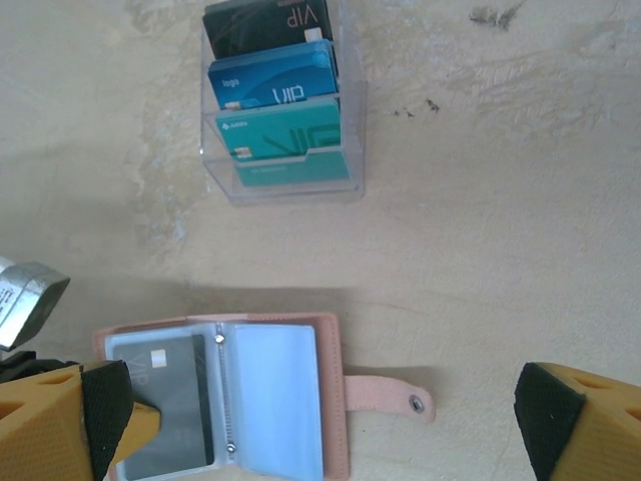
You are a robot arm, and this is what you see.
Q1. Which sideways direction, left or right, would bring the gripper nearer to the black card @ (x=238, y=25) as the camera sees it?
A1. left

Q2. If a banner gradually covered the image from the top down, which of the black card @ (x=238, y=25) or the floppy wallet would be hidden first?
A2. the black card

